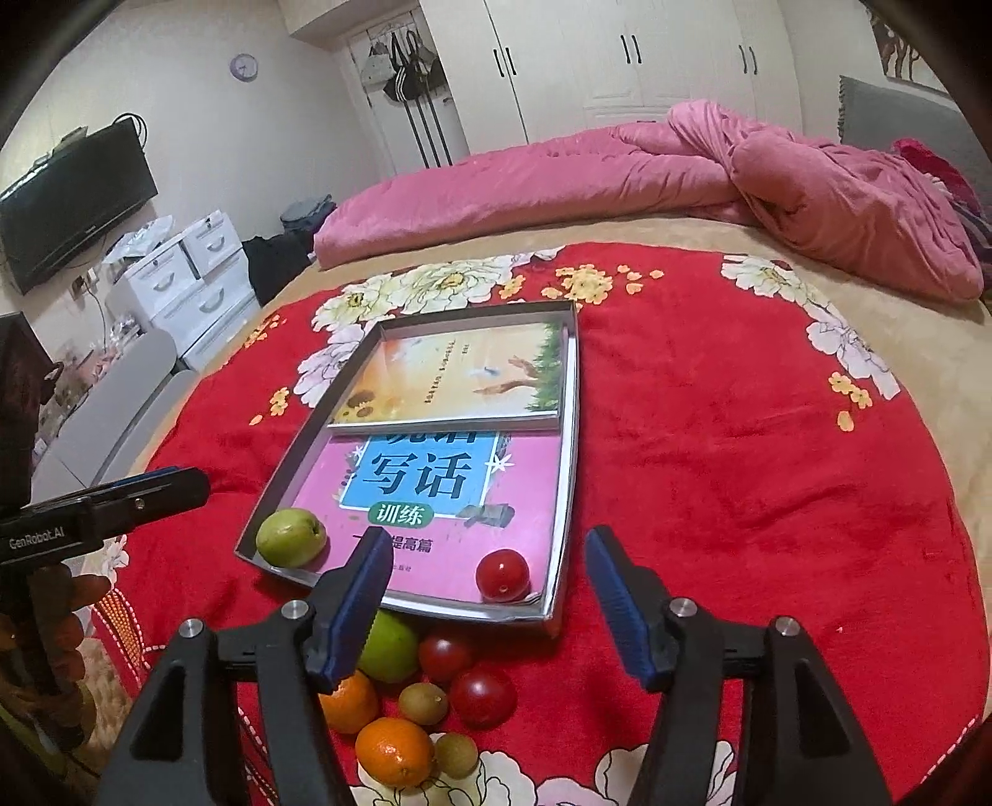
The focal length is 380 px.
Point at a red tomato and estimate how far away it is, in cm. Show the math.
Pixel: (501, 575)
Edge pixels: (475, 575), (529, 575)
Size in the image = 529 - 475 = 54 px
Physical size ≈ 2.8 cm
Distance = focal length * physical size / size in the image = 380 * 2.8 / 54 = 19.7 cm
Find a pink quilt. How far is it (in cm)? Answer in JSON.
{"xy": [707, 175], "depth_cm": 50.5}
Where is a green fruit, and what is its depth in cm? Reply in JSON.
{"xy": [291, 535], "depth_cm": 22.0}
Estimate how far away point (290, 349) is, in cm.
48.0
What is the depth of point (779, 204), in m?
0.379
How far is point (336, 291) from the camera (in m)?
0.576
